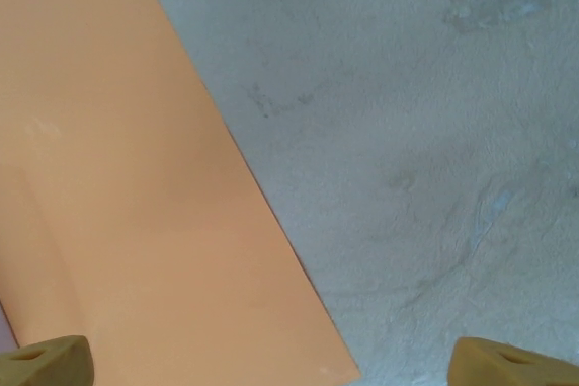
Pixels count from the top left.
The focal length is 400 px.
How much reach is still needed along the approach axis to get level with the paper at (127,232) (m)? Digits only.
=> 0.10
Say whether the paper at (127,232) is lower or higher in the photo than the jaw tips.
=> higher
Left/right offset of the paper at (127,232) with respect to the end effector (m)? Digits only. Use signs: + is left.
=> +0.07
